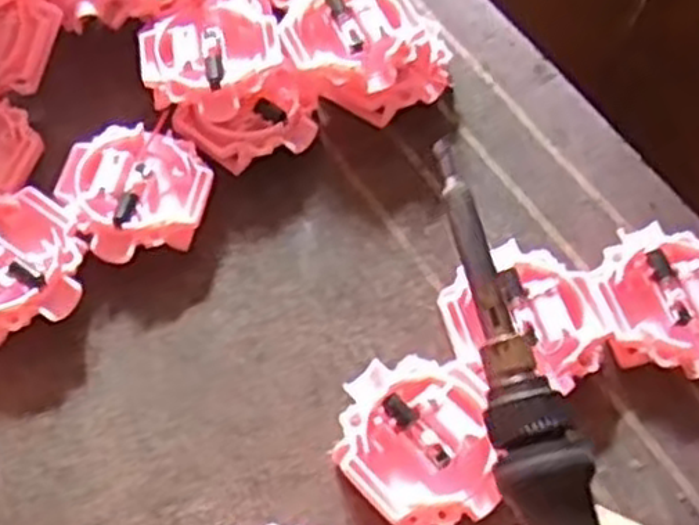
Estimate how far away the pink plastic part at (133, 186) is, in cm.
33.3
